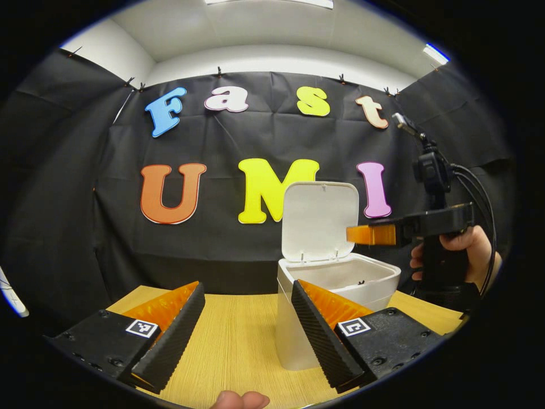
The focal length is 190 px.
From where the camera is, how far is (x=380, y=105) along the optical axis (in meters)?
0.790

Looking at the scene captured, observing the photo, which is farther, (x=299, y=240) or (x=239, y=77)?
(x=239, y=77)

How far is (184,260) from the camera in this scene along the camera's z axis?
0.595 m

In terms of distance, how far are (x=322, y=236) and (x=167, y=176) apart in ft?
2.038

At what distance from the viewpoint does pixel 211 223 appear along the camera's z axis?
2.092 feet

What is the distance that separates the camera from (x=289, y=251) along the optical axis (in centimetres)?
37.4

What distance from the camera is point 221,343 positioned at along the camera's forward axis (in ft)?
1.002

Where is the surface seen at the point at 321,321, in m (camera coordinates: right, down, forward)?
(0.031, 0.076, 0.082)

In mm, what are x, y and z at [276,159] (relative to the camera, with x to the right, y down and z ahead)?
(20, -206, 711)

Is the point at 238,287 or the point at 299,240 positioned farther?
the point at 238,287

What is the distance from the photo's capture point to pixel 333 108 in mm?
785

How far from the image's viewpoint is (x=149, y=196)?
23.75 inches

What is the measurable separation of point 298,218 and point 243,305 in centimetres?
43.3

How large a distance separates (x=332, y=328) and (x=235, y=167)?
0.676 metres

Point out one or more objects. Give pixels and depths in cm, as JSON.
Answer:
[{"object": "garbage bin", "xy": [338, 284], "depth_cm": 37.8}, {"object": "desk", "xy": [236, 341], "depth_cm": 32.5}]

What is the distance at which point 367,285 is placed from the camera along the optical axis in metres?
0.187

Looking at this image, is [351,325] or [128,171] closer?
[351,325]

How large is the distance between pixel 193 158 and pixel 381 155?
86.6cm
